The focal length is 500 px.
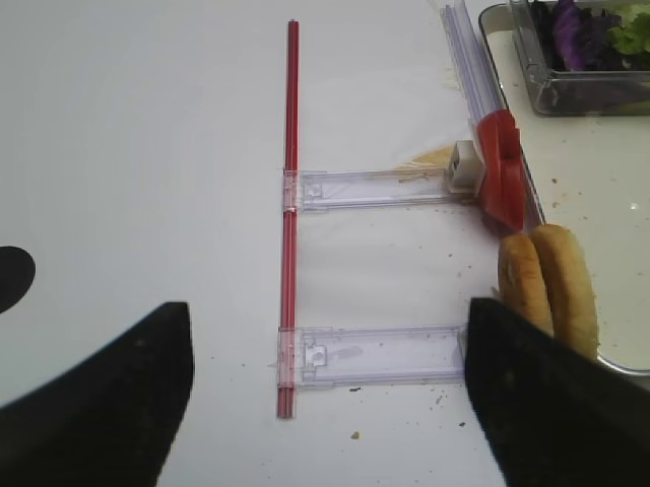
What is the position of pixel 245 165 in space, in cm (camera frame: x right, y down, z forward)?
(-6.9, -4.6, 42.5)

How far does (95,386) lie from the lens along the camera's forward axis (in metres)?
0.079

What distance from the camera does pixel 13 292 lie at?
0.369m

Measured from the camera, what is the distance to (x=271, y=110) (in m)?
0.461

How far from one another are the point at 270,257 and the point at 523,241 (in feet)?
0.594

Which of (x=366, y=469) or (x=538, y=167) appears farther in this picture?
(x=538, y=167)

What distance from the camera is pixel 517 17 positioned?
0.459 m

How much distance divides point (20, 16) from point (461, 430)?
60.8 centimetres

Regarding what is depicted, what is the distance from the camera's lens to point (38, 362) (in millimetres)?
338

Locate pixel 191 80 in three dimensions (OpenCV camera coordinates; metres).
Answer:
(-0.132, -0.136, 0.488)

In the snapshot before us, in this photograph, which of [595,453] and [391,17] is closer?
[595,453]

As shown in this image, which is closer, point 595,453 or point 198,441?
point 595,453

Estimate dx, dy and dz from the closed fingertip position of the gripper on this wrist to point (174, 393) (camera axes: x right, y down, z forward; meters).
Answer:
(-0.034, 0.009, -0.014)

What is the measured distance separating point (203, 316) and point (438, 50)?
13.36 inches

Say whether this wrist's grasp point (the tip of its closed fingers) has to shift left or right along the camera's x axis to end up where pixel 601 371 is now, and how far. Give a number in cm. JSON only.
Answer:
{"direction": "right", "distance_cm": 4.5}

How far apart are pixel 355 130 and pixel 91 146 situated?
23.5 cm

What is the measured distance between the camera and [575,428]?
0.073m

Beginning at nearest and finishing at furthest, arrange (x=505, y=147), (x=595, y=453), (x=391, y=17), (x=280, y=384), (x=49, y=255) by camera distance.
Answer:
(x=595, y=453) → (x=280, y=384) → (x=505, y=147) → (x=49, y=255) → (x=391, y=17)

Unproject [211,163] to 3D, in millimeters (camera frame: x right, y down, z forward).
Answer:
(-98, -48, 428)

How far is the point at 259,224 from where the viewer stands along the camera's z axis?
0.391m

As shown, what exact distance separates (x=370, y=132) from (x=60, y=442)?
0.396 m

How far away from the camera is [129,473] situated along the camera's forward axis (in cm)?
8.6

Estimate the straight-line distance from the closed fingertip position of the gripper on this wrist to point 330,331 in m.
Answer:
0.225

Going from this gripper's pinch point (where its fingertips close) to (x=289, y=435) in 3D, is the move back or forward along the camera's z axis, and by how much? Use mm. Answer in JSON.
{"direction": "forward", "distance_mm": 185}

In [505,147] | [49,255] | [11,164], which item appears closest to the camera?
[505,147]

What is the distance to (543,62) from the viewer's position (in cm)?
41.1

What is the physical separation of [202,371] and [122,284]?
9.4cm
